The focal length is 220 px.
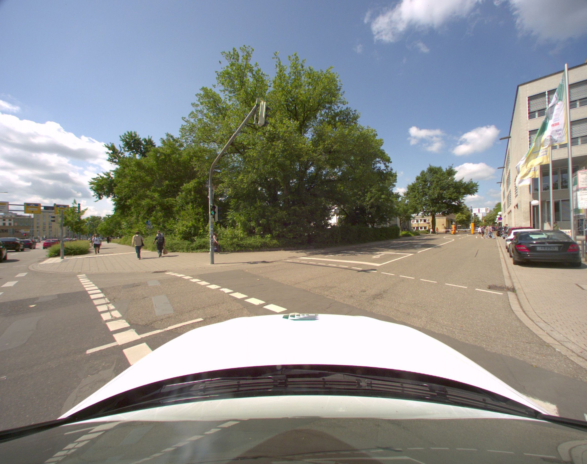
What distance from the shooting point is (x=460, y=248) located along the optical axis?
644 inches

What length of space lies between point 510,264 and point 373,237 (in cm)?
2129

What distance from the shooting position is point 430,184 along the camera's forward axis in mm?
60090

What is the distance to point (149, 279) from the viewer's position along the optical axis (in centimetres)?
780

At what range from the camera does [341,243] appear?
23.2m

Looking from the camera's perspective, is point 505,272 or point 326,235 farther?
point 326,235

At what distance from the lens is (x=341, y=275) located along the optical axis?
7.55 m

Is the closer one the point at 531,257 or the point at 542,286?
the point at 542,286

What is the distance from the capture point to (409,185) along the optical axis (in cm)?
6588

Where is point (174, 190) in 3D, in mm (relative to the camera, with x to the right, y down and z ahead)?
(-13772, -4444, 24483)

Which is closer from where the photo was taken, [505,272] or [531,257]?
[505,272]

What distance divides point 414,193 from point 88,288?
6642 cm

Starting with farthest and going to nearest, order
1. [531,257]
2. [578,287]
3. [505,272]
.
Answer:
1. [531,257]
2. [505,272]
3. [578,287]

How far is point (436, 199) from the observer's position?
60593 mm

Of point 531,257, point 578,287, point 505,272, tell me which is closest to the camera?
point 578,287

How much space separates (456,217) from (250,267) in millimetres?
91373

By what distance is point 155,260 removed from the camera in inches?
523

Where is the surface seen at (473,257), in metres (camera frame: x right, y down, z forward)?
(9.26, 1.40, 11.57)

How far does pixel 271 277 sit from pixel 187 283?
8.65 ft

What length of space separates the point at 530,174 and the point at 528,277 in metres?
20.4

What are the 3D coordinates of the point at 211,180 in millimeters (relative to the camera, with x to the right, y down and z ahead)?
(-4661, -2713, 11951)

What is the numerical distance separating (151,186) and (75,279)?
64.7ft

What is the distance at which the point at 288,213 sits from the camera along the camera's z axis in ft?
66.5
